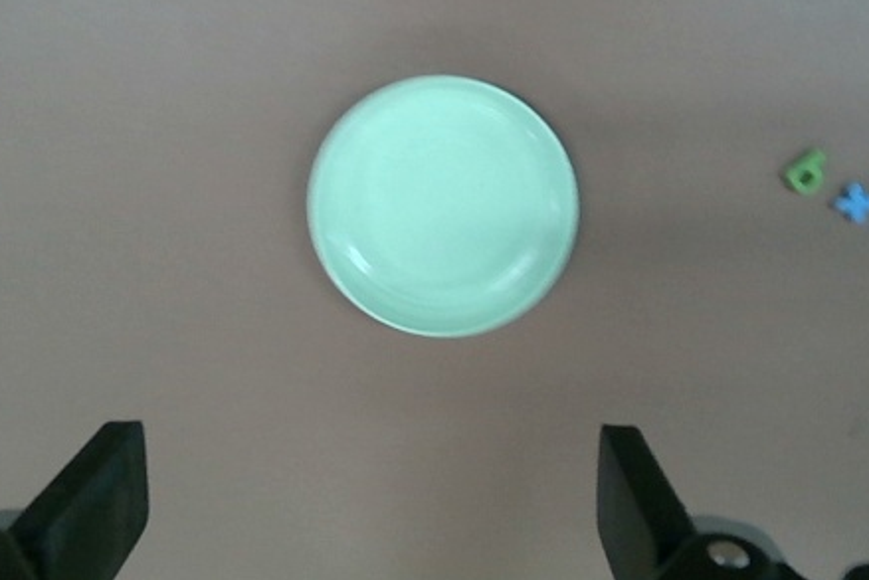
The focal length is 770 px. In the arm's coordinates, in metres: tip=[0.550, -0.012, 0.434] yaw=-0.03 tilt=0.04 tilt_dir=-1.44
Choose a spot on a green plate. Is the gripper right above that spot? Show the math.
Green plate: at (444, 202)
Spot straight below the gripper: (403, 186)
Error right in the image: about 0.031 m
Error up in the image: about -0.013 m
Image right, in the arm's axes = (cos(yaw), sin(yaw)) = (cos(-0.03), sin(-0.03)) = (1.000, -0.030)
Image up, in the arm's axes = (-sin(yaw), cos(yaw)) = (0.030, 1.000)
Move = error right * image right + error up * image up = 0.031 * (1.000, -0.030) + (-0.013) * (0.030, 1.000) = (0.031, -0.014) m
New position = tip + move = (0.550, -0.012) + (0.031, -0.014) = (0.581, -0.026) m
Distance to move = sqrt(0.031^2 + (-0.014)^2) = 0.034 m
Lined up (within 0.02 m)? 0.034 >= 0.02, so no
